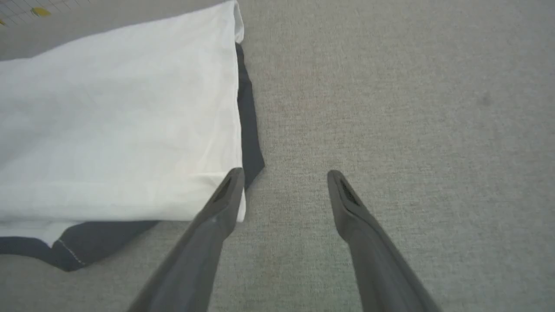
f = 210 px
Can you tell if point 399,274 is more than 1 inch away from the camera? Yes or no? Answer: yes
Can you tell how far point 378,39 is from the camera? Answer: 7.8 inches
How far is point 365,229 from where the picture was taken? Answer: 3.0 inches
